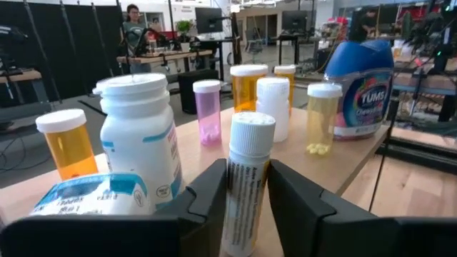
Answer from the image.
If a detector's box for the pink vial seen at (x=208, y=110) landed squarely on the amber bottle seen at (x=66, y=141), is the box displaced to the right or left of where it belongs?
Left.
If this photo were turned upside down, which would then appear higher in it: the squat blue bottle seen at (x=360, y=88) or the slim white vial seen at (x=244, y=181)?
The slim white vial.
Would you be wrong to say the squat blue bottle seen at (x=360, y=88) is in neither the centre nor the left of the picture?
No.
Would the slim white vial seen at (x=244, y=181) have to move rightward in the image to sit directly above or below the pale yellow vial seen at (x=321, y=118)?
Yes.
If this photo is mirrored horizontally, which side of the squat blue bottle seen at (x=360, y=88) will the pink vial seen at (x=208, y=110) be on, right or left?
Right.
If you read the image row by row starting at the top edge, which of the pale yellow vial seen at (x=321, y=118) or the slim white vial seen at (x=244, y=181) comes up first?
The pale yellow vial.
